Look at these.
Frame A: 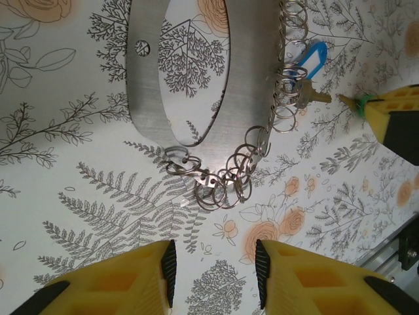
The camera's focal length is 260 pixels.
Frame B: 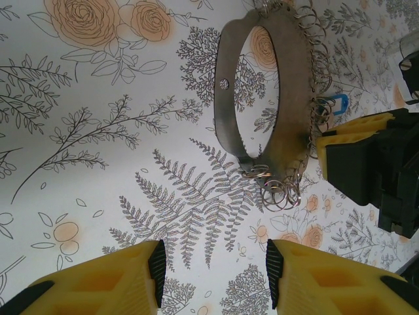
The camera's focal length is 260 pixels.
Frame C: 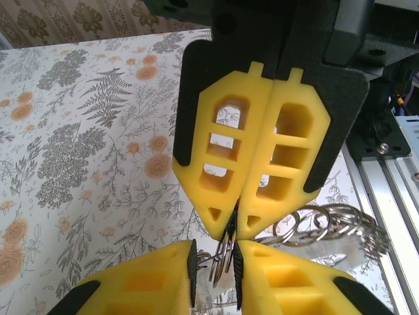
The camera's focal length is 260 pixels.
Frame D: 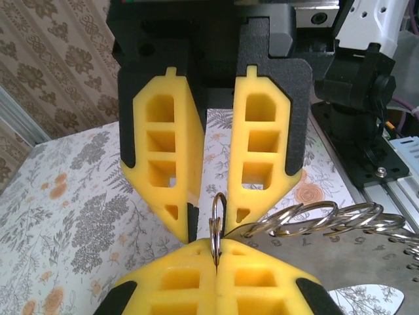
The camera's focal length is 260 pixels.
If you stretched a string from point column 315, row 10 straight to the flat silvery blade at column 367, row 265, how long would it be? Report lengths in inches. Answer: A string stretched from point column 315, row 10 to the flat silvery blade at column 367, row 265 would measure 4.4in.
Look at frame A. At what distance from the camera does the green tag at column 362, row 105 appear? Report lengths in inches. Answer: The distance between the lens and the green tag at column 362, row 105 is 10.5in.
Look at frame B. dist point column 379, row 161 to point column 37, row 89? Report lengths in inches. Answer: distance from point column 379, row 161 to point column 37, row 89 is roughly 9.0in
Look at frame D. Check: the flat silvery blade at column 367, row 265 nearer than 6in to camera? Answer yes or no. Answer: yes
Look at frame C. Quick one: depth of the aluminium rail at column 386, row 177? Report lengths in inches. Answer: Along the camera's viewing axis, the aluminium rail at column 386, row 177 is 12.6in out.
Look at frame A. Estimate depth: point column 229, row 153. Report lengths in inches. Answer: The camera's distance to point column 229, row 153 comes out to 7.7in.
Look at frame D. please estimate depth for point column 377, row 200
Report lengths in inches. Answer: The camera sees point column 377, row 200 at a depth of 13.0in.
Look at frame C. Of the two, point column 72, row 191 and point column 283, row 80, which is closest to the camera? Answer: In the comparison between point column 72, row 191 and point column 283, row 80, the closer to the camera is point column 283, row 80.
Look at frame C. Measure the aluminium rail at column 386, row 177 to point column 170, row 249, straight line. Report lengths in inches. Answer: The aluminium rail at column 386, row 177 and point column 170, row 249 sit about 13.2in from each other.
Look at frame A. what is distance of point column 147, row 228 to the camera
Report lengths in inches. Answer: Point column 147, row 228 has a depth from the camera of 6.9in.
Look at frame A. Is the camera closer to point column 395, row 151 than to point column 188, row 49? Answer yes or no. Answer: no
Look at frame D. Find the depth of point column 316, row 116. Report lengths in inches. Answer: From the lens, point column 316, row 116 is about 18.3in away.
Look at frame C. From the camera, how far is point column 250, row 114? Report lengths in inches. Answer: Point column 250, row 114 is at a depth of 2.9in.
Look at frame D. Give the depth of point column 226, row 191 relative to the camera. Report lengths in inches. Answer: The depth of point column 226, row 191 is 16.4in.
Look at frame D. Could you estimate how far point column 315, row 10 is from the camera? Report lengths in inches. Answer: Along the camera's viewing axis, point column 315, row 10 is 3.8in out.
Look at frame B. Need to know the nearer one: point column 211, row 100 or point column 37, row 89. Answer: When point column 211, row 100 and point column 37, row 89 are compared by distance to the camera, the closer is point column 37, row 89.
